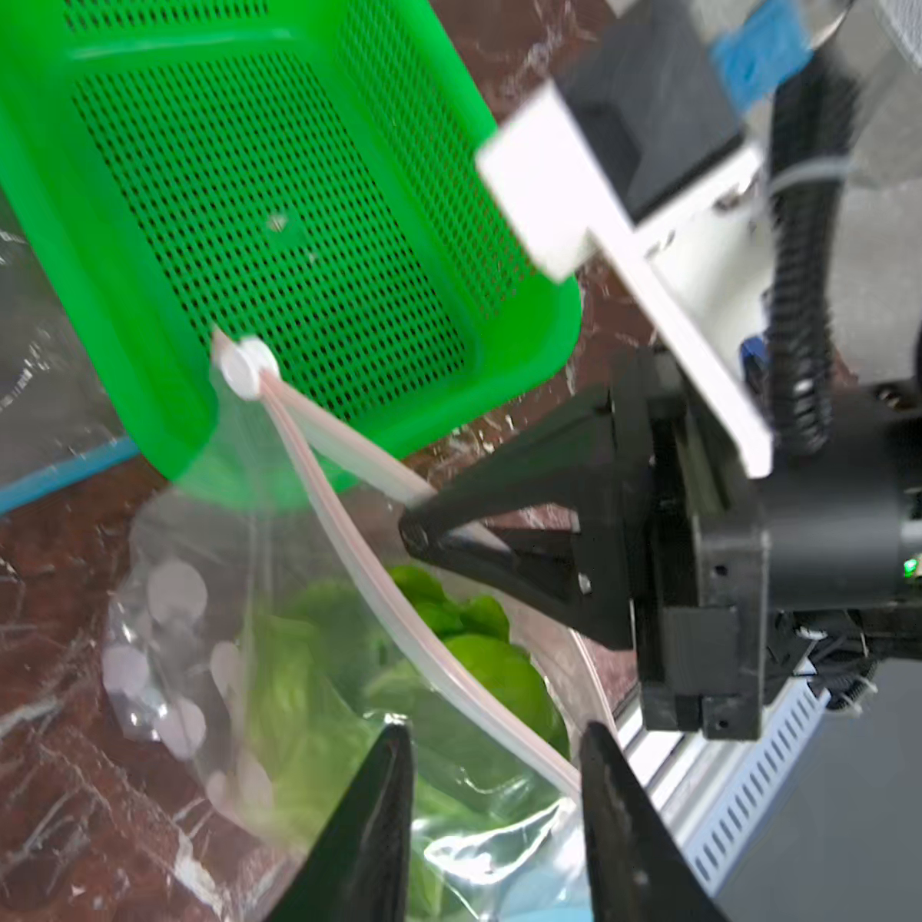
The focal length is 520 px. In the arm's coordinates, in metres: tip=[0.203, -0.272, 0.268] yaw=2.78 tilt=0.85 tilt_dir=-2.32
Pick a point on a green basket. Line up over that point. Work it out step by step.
Green basket: pixel (230, 151)
Where the gripper would land: (335, 664)
Gap right in the picture ≈ -0.104 m
Gap up in the picture ≈ 0.329 m
Picture right, in the arm's axes = (cos(yaw), sin(yaw)) = (cos(2.78), sin(2.78)) = (-0.935, 0.354)
Picture up, in the arm's axes = (-sin(yaw), cos(yaw)) = (-0.354, -0.935)
Move = gap right · picture right + gap up · picture up = -0.104 · (-0.935, 0.354) + 0.329 · (-0.354, -0.935) = (-0.019, -0.344) m
Goal = tip + move = (0.203, -0.272) + (-0.019, -0.344) = (0.184, -0.616) m
Distance to move = √((-0.019)² + (-0.344)²) = 0.345 m
Lined up before the move (within 0.02 m)? 0.345 ≥ 0.02, so no
